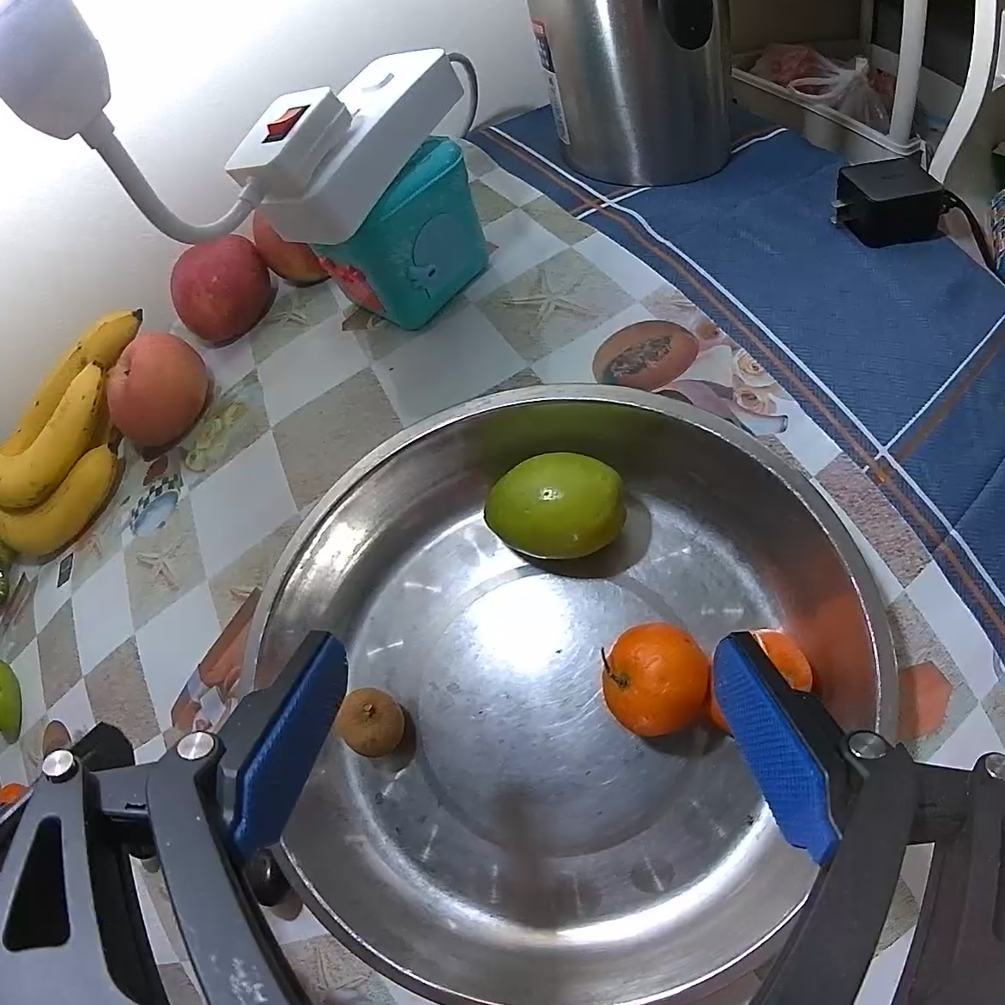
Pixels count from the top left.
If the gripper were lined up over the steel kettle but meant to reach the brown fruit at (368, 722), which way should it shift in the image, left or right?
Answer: left
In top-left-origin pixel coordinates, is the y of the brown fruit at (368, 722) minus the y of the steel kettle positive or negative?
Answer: positive
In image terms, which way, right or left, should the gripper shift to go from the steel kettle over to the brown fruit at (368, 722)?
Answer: left
